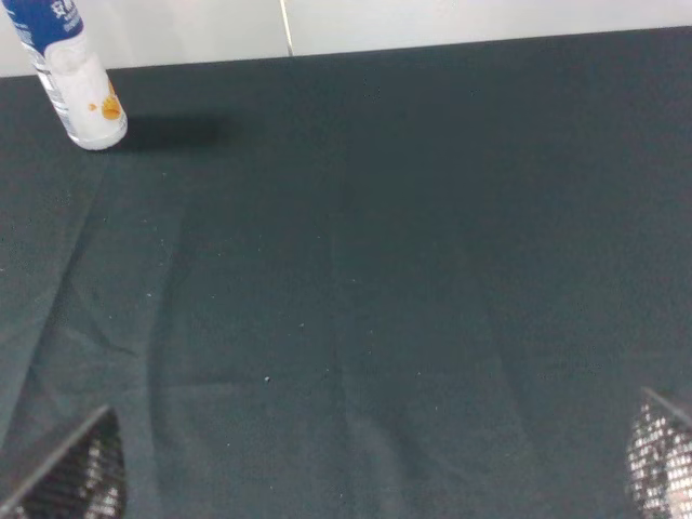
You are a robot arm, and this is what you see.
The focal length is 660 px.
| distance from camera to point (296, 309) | 0.45 metres |
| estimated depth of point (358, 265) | 0.47 metres |
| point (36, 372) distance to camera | 0.43 metres |
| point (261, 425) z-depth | 0.40 metres |
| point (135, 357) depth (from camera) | 0.44 metres |
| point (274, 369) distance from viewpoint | 0.42 metres |
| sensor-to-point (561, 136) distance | 0.54 metres |
